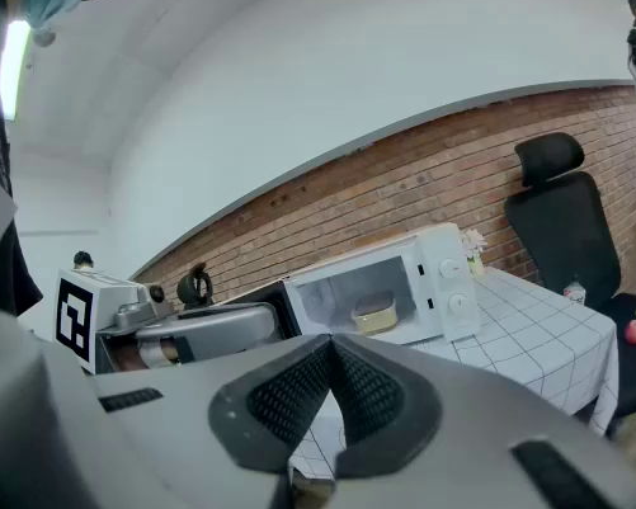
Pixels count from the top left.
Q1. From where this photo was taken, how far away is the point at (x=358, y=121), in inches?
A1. Roughly 26.4 inches

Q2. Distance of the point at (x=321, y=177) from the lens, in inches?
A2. Roughly 35.5 inches

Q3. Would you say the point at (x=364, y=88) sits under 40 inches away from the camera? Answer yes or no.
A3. Yes

